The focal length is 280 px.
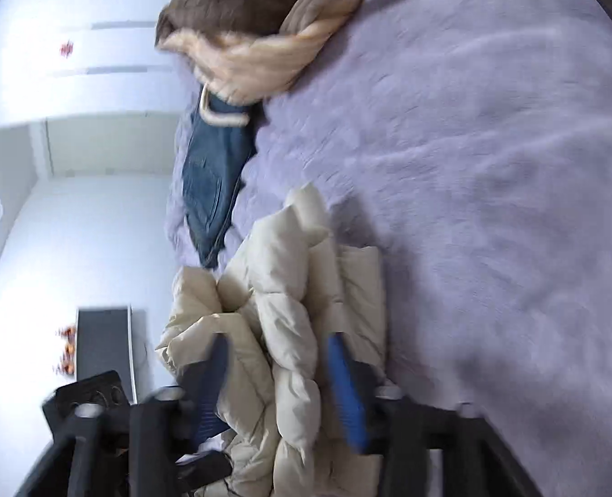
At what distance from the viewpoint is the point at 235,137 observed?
413mm

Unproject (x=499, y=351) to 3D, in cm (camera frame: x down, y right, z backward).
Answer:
(4.9, 10.0, -10.9)

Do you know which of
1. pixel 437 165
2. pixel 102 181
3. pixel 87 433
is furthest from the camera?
pixel 102 181

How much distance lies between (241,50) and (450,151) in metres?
0.22

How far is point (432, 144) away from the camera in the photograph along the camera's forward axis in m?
0.15

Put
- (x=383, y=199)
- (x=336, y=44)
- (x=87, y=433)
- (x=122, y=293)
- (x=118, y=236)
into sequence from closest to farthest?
(x=87, y=433) → (x=383, y=199) → (x=336, y=44) → (x=122, y=293) → (x=118, y=236)

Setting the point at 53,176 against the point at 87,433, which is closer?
the point at 87,433

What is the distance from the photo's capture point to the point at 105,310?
61.49 inches

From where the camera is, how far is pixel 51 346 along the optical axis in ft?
3.97

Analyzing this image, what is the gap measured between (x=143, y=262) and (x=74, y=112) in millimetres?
1455

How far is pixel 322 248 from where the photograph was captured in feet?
0.57

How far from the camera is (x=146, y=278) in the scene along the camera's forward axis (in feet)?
6.36

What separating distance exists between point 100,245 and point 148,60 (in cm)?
157.2

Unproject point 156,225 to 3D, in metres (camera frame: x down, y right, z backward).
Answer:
(-0.232, -1.382, -2.326)

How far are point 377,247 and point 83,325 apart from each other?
204.4cm

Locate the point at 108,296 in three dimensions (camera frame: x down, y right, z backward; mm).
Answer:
(342, -1469, -1679)

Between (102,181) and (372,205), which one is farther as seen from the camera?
(102,181)

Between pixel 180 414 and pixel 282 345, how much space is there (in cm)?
8.3

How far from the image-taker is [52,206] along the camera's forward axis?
1.88 metres

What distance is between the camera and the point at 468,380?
0.12 metres

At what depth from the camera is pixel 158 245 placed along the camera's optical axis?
2200mm

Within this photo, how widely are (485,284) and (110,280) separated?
90.89 inches

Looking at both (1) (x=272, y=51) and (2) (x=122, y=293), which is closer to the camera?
(1) (x=272, y=51)
